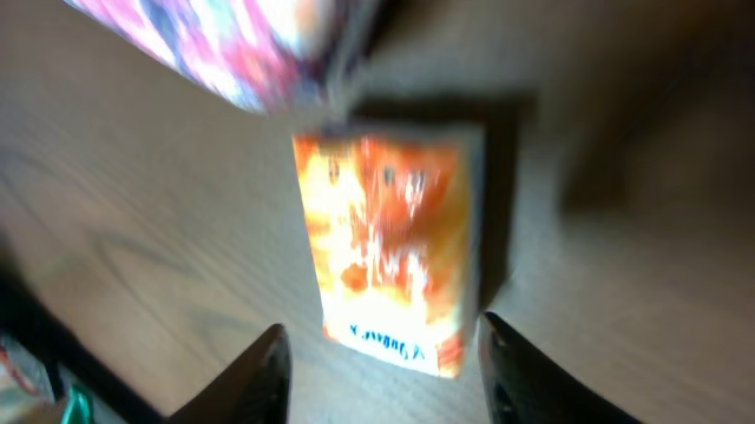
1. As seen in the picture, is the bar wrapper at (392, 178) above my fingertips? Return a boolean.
true
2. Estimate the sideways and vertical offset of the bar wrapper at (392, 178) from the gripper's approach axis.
0.2 in right, then 1.5 in up
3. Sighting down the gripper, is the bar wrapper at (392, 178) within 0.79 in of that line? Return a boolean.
false
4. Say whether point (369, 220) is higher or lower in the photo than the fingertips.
higher
